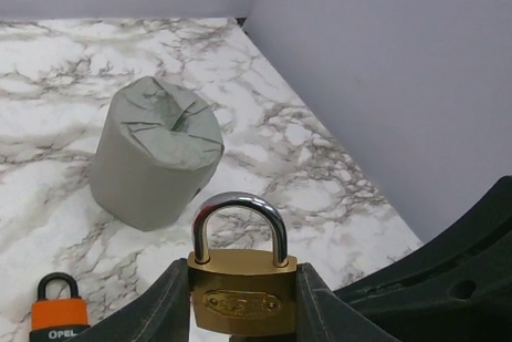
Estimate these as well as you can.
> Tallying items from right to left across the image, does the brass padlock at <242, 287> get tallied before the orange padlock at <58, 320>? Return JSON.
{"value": "yes"}
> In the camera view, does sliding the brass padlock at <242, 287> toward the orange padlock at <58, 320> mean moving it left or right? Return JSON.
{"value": "left"}
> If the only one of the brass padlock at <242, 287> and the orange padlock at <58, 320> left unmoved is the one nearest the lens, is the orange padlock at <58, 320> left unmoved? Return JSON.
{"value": "no"}
